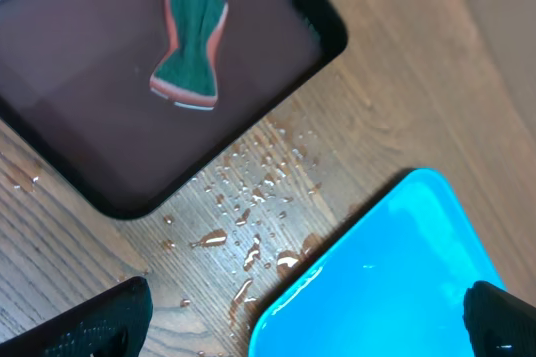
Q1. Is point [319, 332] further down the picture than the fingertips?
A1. Yes.

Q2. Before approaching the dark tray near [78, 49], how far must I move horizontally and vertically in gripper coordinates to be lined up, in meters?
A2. Aligning the claw with the dark tray near [78, 49] in the gripper frame takes 0.176 meters left and 0.054 meters up.

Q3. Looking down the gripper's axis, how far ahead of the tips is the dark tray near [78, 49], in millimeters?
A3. Around 194 millimeters forward.

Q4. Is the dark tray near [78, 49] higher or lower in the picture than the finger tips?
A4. The dark tray near [78, 49] is higher in the picture.

